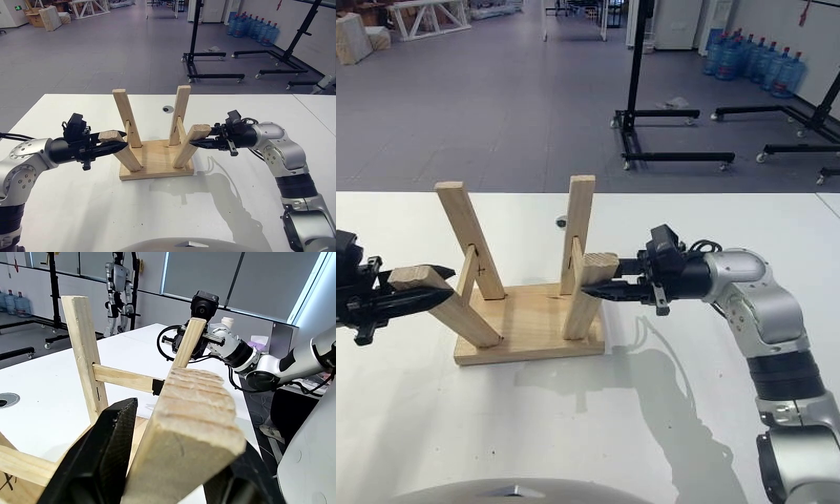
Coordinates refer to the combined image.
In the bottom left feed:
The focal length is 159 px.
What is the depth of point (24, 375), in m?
0.424
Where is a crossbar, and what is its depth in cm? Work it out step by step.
Position in the image: (123, 378)
Edges: (93, 371), (152, 385)
Size in pixels = sqrt((152 - 93)**2 + (385 - 371)**2) = 61 px
Real size ~ 8.7 cm
Distance = focal length * real size / size in pixels = 159 * 8.7 / 61 = 22.7 cm
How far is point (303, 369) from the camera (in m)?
0.329
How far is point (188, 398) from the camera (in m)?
0.069
